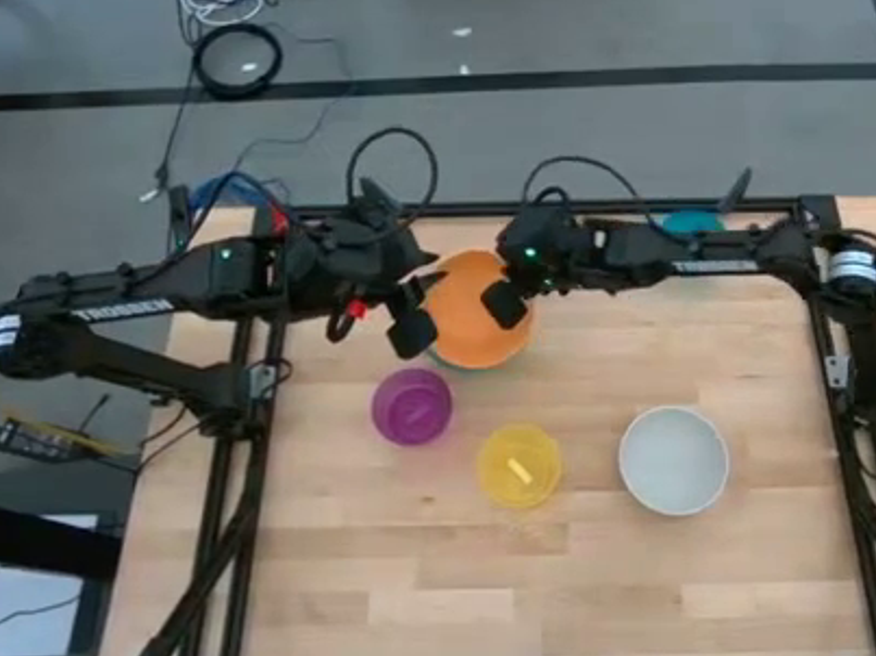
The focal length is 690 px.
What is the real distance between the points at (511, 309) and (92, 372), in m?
0.490
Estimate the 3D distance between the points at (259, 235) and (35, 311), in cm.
21.3
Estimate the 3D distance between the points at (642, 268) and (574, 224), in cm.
21.2
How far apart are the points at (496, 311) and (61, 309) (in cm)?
47.1
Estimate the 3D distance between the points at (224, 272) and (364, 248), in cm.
12.9
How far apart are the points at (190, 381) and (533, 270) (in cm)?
45.6
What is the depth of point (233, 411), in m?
0.903
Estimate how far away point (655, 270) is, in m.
0.792
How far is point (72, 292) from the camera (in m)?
0.651
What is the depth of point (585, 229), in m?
0.833
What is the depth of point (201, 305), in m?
0.646
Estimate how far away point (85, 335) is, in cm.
75.7
